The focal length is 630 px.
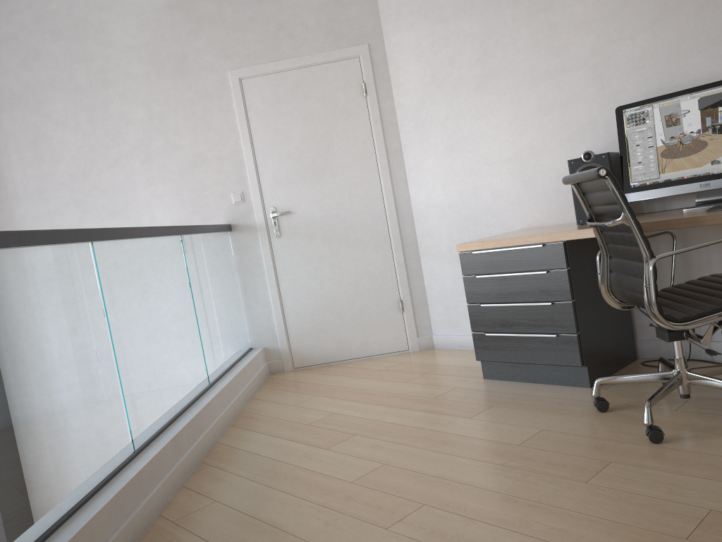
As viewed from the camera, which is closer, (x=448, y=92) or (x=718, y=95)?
(x=718, y=95)

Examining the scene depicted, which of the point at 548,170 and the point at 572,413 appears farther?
the point at 548,170

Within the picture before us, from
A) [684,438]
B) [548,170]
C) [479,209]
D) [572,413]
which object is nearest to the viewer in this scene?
[684,438]

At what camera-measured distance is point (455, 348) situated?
424 centimetres

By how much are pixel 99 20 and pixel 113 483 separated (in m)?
3.40

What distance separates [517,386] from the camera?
316 centimetres

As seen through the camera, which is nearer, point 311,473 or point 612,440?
point 612,440

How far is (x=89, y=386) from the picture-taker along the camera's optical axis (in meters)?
2.20

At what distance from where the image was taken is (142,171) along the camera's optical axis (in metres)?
4.39

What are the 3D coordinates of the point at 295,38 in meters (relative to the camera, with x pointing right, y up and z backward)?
(-0.44, 1.58, -4.26)

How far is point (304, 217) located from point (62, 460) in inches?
104

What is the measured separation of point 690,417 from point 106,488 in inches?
84.8

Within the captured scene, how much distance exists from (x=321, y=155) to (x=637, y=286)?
2528mm

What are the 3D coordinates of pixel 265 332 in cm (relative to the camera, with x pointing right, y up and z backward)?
(-68, -44, -444)

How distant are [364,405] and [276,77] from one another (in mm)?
2344

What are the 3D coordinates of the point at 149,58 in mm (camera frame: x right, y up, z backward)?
(-1466, 1466, -4326)

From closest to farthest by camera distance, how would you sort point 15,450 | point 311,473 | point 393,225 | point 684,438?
point 15,450 < point 684,438 < point 311,473 < point 393,225

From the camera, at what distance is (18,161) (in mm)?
4433

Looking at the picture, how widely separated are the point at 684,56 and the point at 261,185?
105 inches

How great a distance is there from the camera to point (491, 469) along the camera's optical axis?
87.8 inches

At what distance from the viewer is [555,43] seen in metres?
3.34

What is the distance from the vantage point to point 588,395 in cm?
284

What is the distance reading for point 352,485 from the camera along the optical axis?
231 centimetres
